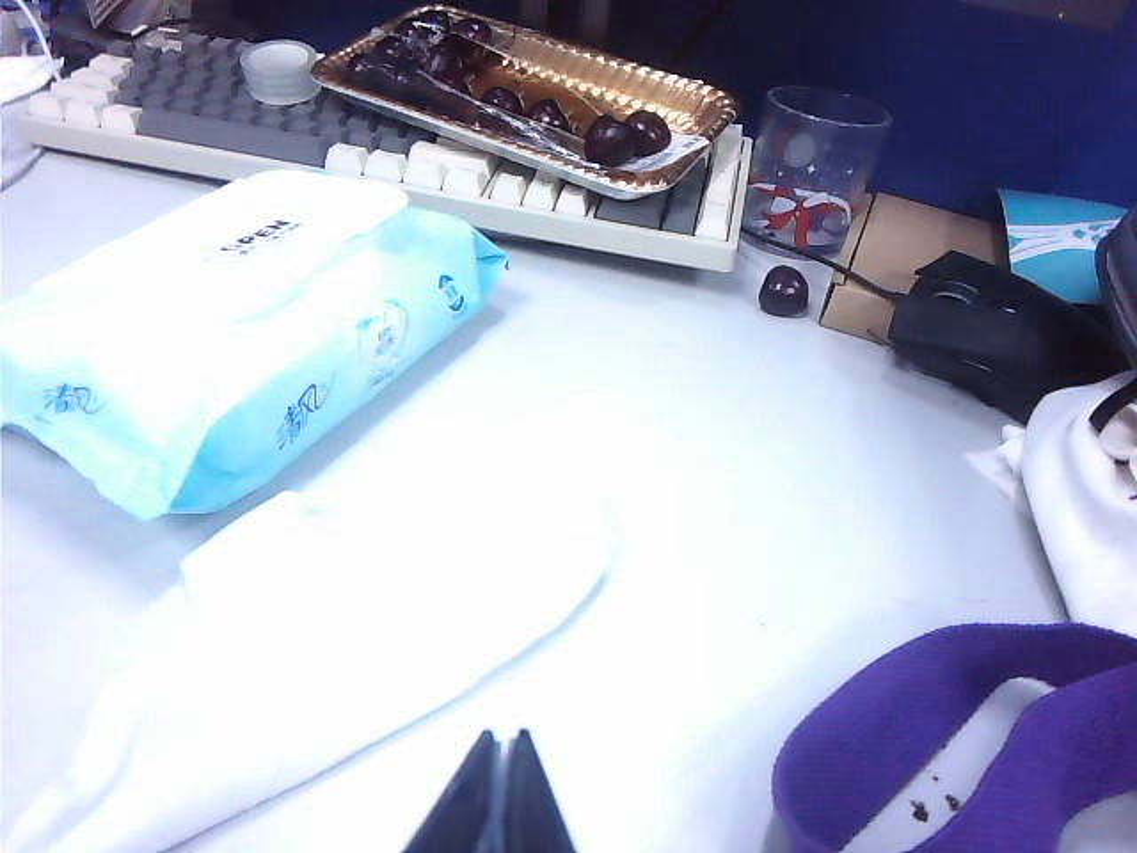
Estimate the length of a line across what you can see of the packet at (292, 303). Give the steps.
True size ~ 19.1 cm
Endpoints: (44, 444), (448, 216)
Size in pixels = sqrt((448 - 44)**2 + (444 - 216)**2) = 464 px
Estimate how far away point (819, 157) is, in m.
0.500
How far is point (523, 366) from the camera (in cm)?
39.1
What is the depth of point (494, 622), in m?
0.263
